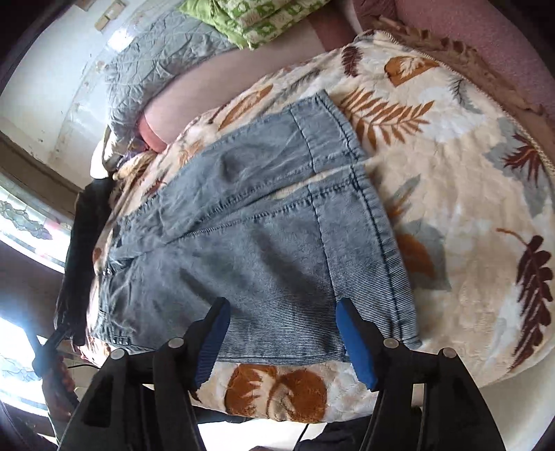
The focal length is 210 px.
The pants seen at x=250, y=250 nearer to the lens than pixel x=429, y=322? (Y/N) N.
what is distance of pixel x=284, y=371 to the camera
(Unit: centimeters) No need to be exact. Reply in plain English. From the viewpoint of this photo, pixel x=284, y=371 is 16 cm away.
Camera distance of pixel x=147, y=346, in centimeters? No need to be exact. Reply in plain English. From the viewpoint of this photo, pixel x=147, y=346 is 25 cm away.
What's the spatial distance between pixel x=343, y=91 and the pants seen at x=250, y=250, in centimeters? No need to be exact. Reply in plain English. Between pixel x=343, y=91 and the pants seen at x=250, y=250, the distance is 29 cm.
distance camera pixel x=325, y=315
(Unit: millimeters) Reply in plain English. Pixel x=325, y=315 has a depth from the camera of 160 mm.
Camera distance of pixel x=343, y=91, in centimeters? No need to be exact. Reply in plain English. Along the camera's viewing axis, pixel x=343, y=91 is 27 cm out.
